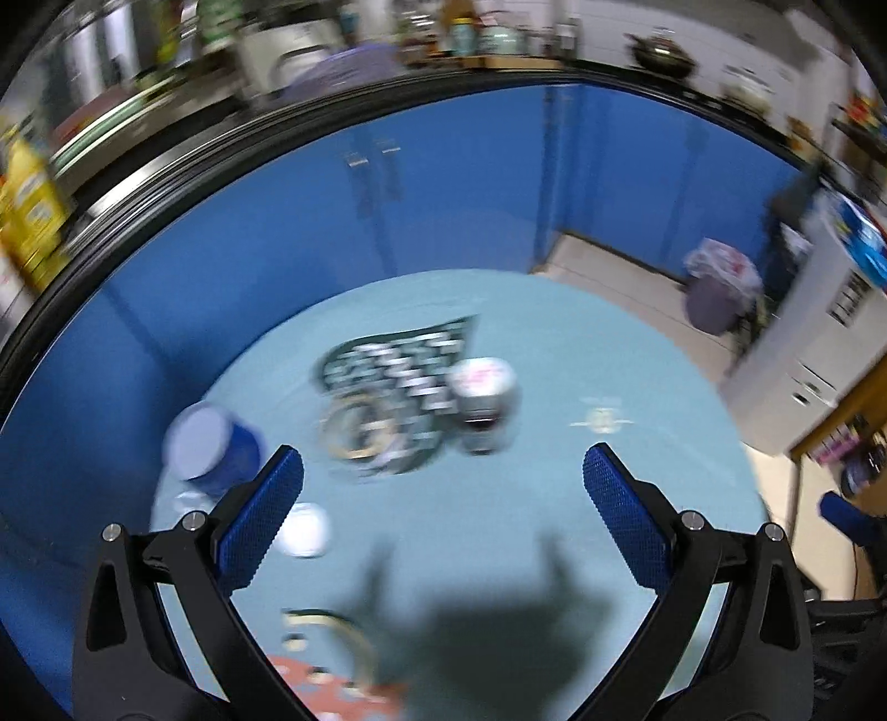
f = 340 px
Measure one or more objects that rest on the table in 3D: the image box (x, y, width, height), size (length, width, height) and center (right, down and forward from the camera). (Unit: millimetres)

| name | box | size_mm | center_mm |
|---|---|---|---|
| silver metal can | [447, 358, 72, 95] | [43, 39, 70] | [28, 37, 229] |

